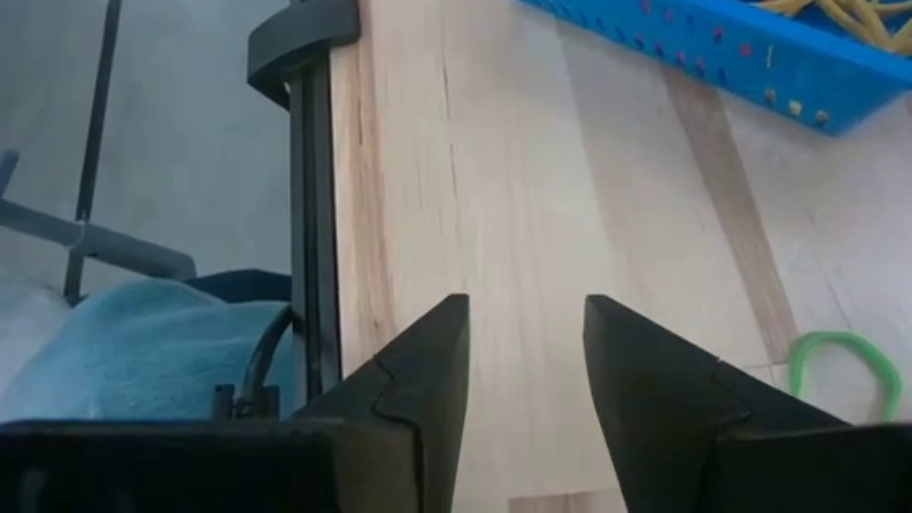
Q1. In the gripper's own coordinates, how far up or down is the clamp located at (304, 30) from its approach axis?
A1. You'd move 53 mm up.

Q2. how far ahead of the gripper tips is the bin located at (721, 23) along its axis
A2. Close to 34 mm.

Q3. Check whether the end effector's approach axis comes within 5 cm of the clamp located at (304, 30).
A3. Nope.

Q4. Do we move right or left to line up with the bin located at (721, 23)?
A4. The bin located at (721, 23)? right.

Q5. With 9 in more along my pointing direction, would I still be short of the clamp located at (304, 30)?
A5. Nope.

